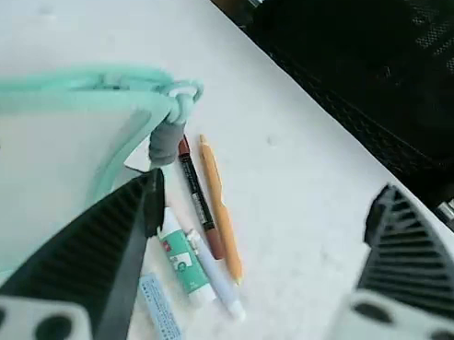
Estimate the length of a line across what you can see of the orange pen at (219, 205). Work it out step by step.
Real size: about 14.6 cm
Edge pixels: (202, 135), (239, 283)
Apparent size = sqrt((239 - 202)^2 + (283 - 135)^2) = 153 px
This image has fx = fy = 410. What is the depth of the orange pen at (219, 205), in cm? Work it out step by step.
Distance = focal length * real size / apparent size = 410 * 14.6 / 153 = 39.1 cm
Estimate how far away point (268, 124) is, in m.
0.47
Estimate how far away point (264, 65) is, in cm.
52.6
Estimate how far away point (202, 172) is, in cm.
40.8
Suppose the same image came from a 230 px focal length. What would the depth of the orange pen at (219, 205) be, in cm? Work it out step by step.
Distance = focal length * real size / apparent size = 230 * 14.6 / 153 = 21.9 cm
